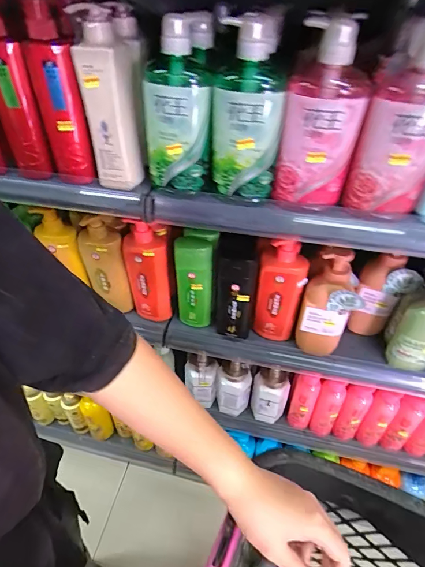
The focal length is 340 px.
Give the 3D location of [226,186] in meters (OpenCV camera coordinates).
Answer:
(0.021, -0.143, 0.501)

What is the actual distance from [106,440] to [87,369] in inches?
39.40

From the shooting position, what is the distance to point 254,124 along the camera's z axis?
437 mm

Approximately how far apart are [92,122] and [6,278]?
32.2cm

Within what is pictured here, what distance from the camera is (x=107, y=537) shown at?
1122 mm

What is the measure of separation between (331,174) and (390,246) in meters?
0.143

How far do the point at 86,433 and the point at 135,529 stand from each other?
35.9 centimetres

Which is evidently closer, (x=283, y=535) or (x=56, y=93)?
(x=283, y=535)

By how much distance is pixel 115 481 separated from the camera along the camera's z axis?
3.767 feet

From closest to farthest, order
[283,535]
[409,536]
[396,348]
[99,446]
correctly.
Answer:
[283,535]
[409,536]
[396,348]
[99,446]

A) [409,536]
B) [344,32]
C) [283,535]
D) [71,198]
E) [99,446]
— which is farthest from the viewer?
[99,446]

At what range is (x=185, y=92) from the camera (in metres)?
0.431

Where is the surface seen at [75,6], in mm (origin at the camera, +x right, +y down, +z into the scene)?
(-173, -349, 425)

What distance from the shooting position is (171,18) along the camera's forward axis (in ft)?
1.291

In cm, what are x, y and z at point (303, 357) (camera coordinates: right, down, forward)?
(19.2, 15.5, 71.1)

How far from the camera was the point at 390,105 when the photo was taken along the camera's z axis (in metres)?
0.393

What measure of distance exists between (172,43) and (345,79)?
0.700ft

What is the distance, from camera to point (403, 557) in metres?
0.480

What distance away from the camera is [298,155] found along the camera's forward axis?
1.476 ft

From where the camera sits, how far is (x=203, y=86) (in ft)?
1.393

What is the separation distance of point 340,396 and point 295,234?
0.487 m

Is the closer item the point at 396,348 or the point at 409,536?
the point at 409,536

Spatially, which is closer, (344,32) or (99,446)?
(344,32)
